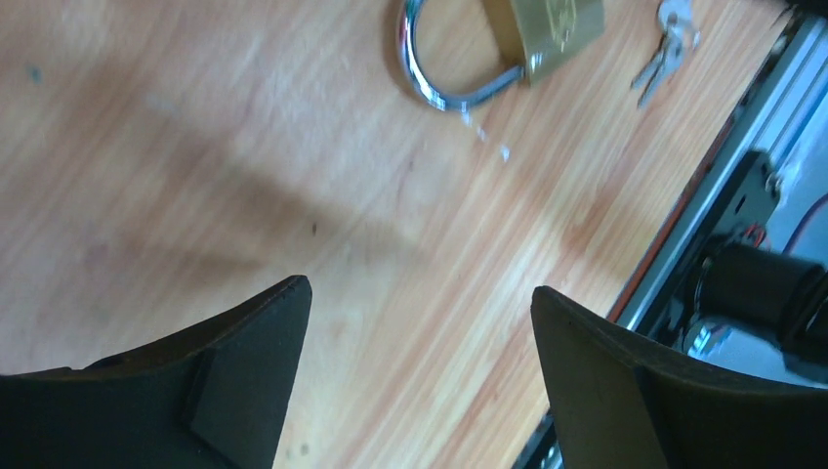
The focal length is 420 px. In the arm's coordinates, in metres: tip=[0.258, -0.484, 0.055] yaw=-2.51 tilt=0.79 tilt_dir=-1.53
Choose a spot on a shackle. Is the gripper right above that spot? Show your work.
Shackle: pixel (426, 85)
Spot straight below the gripper: (375, 262)
Gap right in the picture ≈ 0.018 m
Gap up in the picture ≈ 0.072 m
Picture right, in the arm's axes = (cos(yaw), sin(yaw)) = (cos(-2.51), sin(-2.51)) = (-0.807, -0.590)
Picture up, in the arm's axes = (-sin(yaw), cos(yaw)) = (0.590, -0.807)
Move = gap right * picture right + gap up * picture up = 0.018 * (-0.807, -0.590) + 0.072 * (0.590, -0.807) = (0.028, -0.069) m
Goal = tip + move = (0.258, -0.484) + (0.028, -0.069) = (0.286, -0.553) m
Distance to move = sqrt(0.028^2 + (-0.069)^2) = 0.074 m
Lined up (within 0.02 m)? 0.074 >= 0.02, so no
